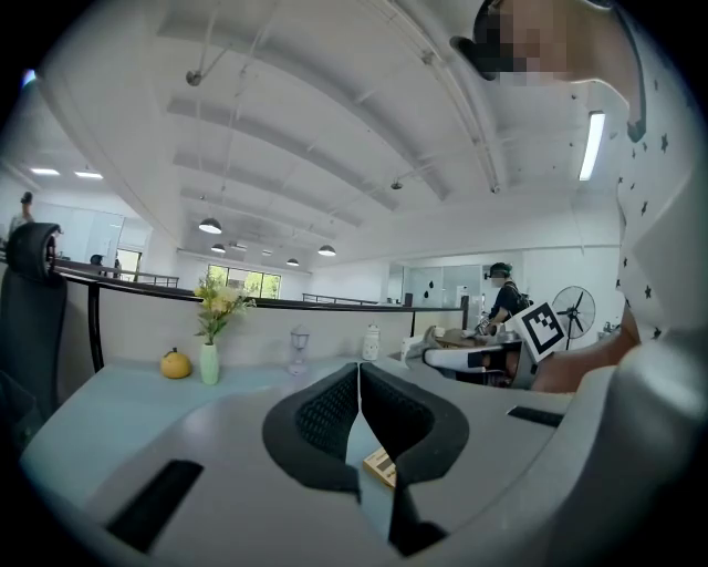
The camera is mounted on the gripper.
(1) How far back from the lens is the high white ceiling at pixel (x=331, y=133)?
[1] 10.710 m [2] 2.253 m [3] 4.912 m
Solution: 2
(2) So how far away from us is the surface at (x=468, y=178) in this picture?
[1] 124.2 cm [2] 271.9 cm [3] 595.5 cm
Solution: 2
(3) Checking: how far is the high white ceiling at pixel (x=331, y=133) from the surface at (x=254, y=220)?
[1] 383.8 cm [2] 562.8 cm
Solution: 1
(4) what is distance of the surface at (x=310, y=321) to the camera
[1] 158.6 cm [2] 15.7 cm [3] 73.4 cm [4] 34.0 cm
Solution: 3
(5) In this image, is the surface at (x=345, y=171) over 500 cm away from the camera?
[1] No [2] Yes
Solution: 1
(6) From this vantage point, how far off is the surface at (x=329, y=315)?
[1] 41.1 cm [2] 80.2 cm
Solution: 2
